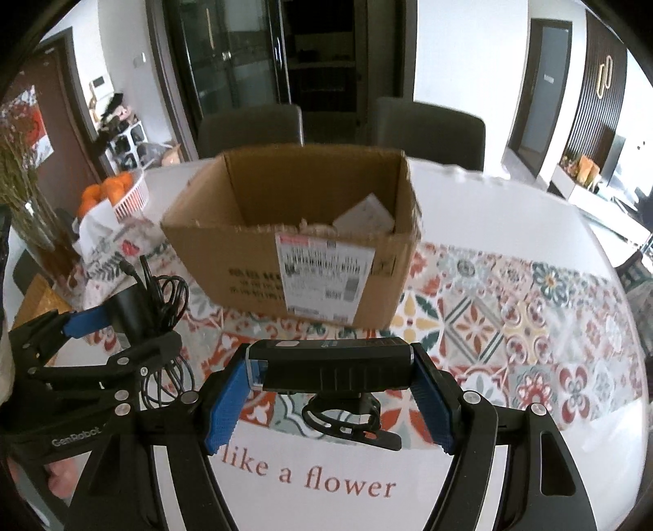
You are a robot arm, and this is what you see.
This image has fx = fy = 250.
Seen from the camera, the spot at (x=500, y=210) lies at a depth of 42.6 centimeters.
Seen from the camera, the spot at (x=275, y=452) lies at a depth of 21.2 centimeters.
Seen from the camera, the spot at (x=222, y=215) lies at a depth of 31.5 centimeters.
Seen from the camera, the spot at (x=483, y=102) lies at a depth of 91.2 centimeters.
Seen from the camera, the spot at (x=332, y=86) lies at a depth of 239.1 centimeters.
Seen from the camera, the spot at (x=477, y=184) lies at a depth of 48.7 centimeters.
